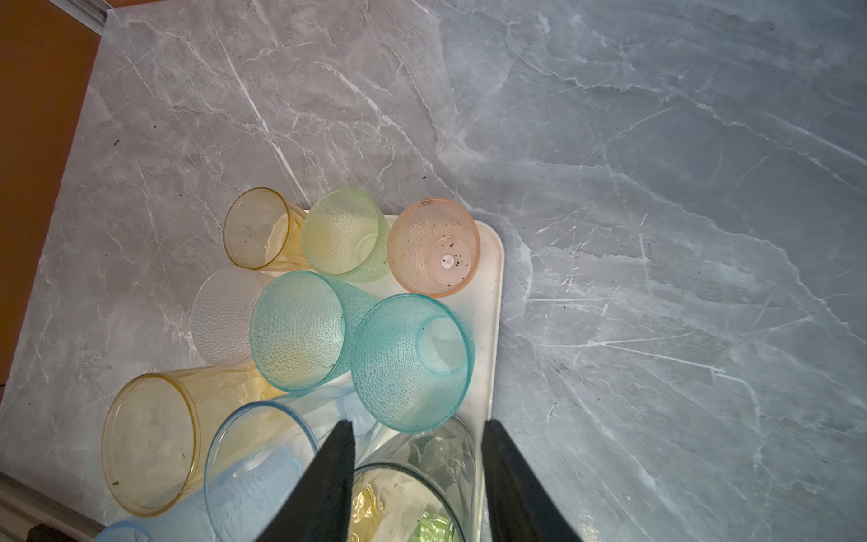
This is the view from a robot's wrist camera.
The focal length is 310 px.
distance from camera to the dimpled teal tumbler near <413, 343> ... 193 mm
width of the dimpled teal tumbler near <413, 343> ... 77 mm
